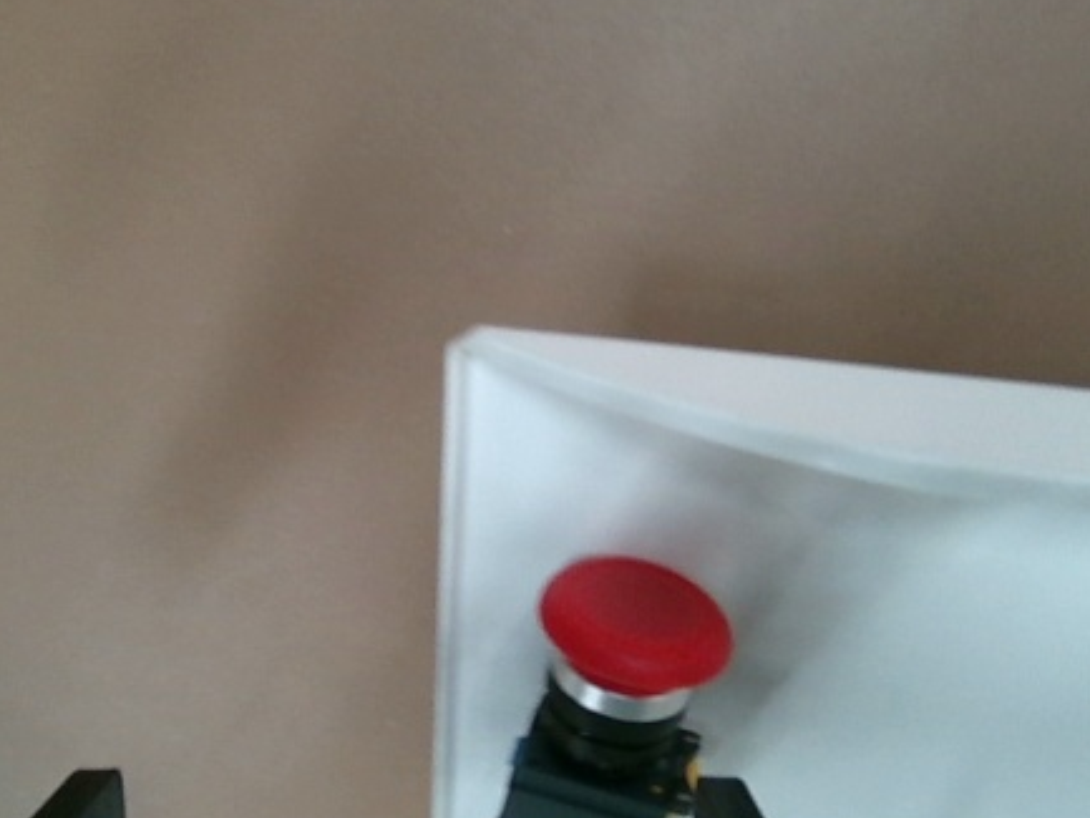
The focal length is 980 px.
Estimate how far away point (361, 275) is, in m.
0.353
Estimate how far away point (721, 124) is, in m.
0.309
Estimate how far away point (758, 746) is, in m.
0.218
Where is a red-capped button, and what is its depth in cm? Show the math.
Pixel: (630, 620)
Endpoints: (544, 591), (724, 663)
Apparent size = √((724 - 544)² + (663 - 591)²) = 194 px
Actual size ≈ 3.9 cm
Distance from the camera = focal length × actual size / apparent size = 980 × 3.9 / 194 = 19.7 cm
